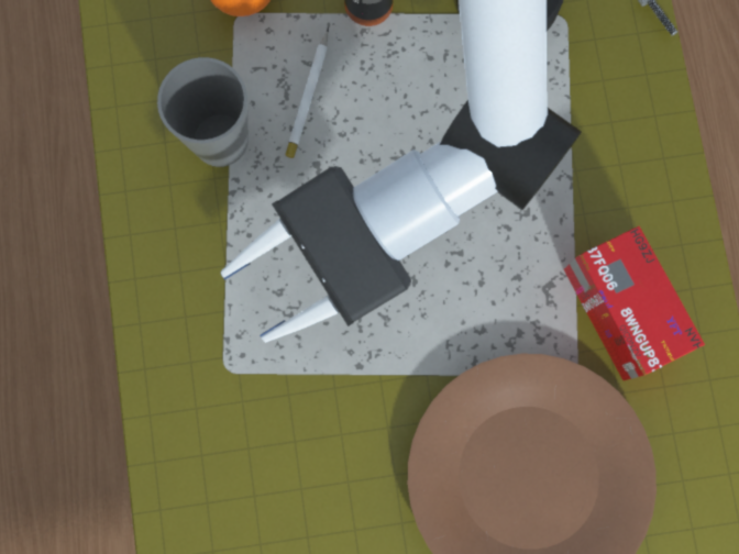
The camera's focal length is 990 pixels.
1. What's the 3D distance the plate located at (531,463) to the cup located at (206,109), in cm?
46.9
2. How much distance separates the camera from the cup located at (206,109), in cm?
98.2
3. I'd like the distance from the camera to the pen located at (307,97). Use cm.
99.8
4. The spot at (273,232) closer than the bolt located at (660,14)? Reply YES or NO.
YES
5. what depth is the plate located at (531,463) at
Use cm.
94.3
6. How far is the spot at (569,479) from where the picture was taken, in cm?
94.1
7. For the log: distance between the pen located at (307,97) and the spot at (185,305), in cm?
24.1
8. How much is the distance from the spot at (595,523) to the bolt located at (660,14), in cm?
51.3
